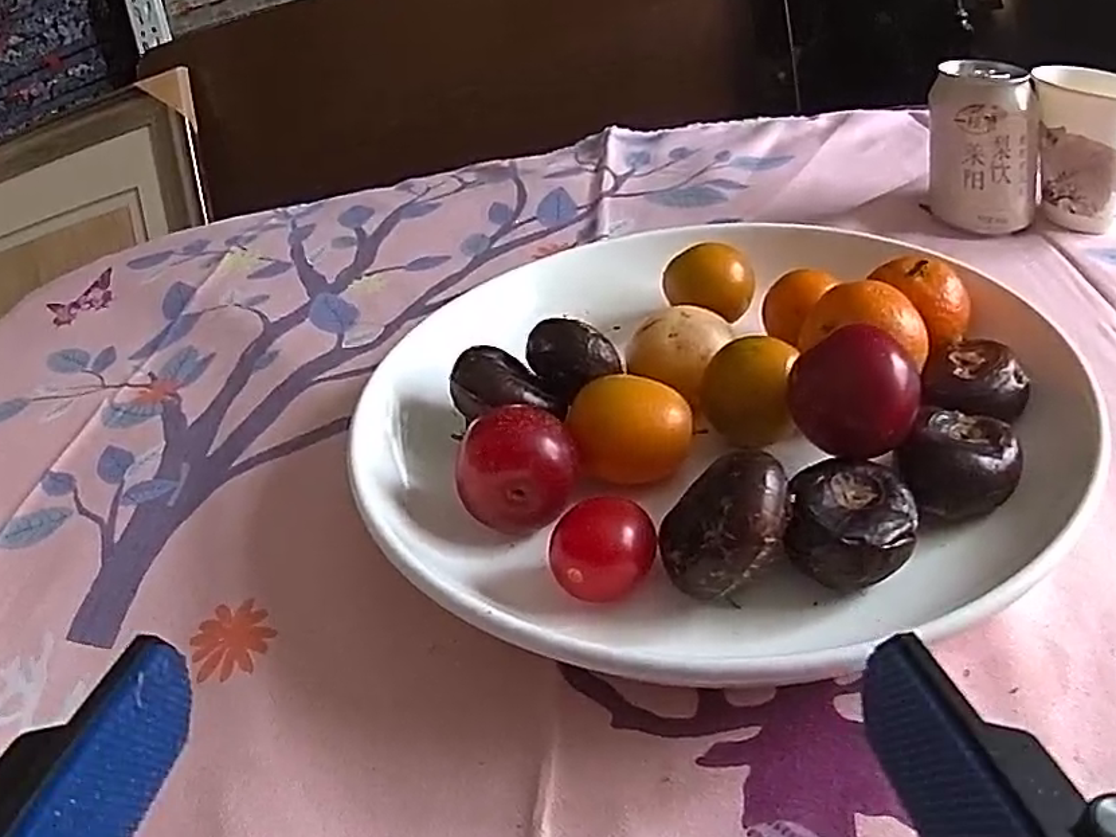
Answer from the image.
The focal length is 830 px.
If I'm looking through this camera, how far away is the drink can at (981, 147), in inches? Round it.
15in
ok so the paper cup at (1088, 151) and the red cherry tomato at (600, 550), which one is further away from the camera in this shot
the paper cup
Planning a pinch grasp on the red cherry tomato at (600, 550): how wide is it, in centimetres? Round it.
3cm
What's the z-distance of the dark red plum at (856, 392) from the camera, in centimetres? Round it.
22cm
